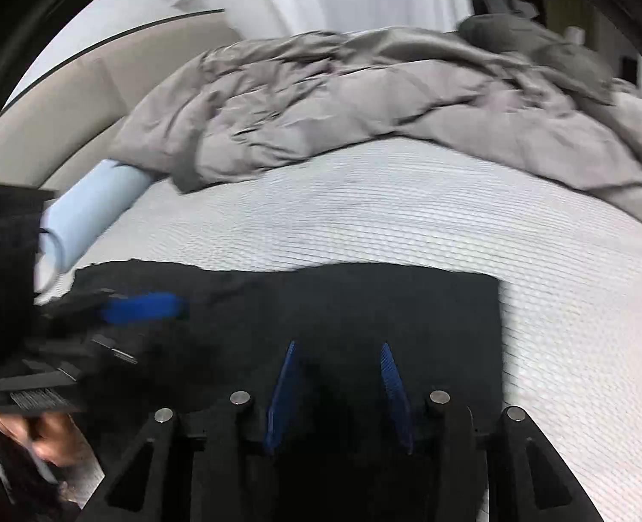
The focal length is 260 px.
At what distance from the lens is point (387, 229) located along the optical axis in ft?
0.901

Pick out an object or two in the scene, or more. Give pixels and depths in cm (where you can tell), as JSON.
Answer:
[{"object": "light blue pillow roll", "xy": [91, 206]}, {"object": "beige headboard", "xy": [61, 103]}, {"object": "rumpled grey duvet", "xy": [390, 99], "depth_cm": 38.3}]

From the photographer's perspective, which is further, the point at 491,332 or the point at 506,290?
the point at 506,290

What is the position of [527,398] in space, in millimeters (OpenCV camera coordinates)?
(142, 92, 120)

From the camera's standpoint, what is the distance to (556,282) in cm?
17.2

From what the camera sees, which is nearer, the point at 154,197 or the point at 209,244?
the point at 209,244

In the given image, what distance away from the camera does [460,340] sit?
14.8cm

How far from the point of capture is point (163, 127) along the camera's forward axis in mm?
521

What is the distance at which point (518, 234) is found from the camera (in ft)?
0.730

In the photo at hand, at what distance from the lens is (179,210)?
1.448 ft

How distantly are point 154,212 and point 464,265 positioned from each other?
0.563 m

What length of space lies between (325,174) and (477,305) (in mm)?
301

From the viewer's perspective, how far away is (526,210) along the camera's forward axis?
0.798ft

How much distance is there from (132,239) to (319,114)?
42.7cm

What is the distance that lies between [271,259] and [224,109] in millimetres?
418

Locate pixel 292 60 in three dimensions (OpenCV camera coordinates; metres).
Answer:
(-0.081, -0.506, 0.516)

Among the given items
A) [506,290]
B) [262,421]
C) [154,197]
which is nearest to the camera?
[262,421]

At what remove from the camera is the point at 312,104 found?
16.88 inches
